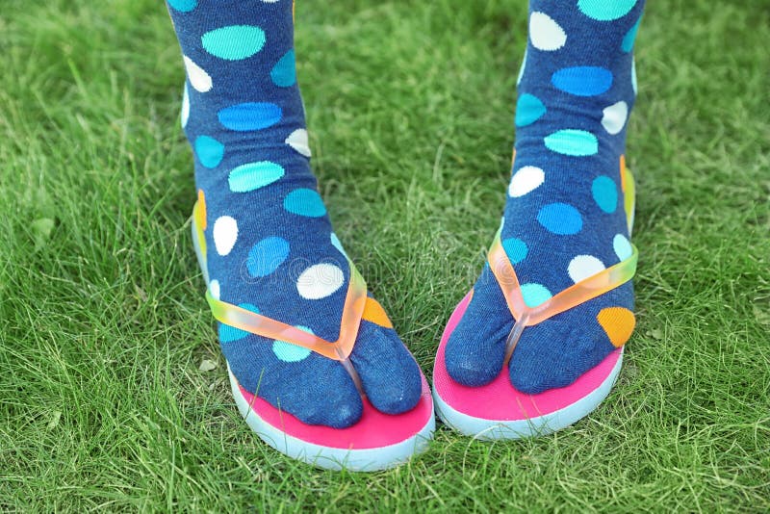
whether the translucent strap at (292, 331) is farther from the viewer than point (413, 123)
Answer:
No
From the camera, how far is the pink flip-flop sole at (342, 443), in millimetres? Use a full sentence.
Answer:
The range from the camera to the pink flip-flop sole at (342, 443) is 637 millimeters.
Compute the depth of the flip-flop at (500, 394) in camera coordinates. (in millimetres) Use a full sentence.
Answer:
Along the camera's viewing axis, the flip-flop at (500, 394) is 656 millimeters out.
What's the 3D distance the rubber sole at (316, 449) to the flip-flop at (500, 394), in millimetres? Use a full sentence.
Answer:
The straight-line distance between the rubber sole at (316, 449) and the flip-flop at (500, 394) is 102 millimeters.
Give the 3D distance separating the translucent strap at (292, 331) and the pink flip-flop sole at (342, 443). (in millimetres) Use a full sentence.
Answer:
A string stretched from the translucent strap at (292, 331) to the pink flip-flop sole at (342, 443) would measure 66 millimeters.
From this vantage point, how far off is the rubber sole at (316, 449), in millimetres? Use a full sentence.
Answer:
The rubber sole at (316, 449) has a depth from the camera of 640 millimeters.
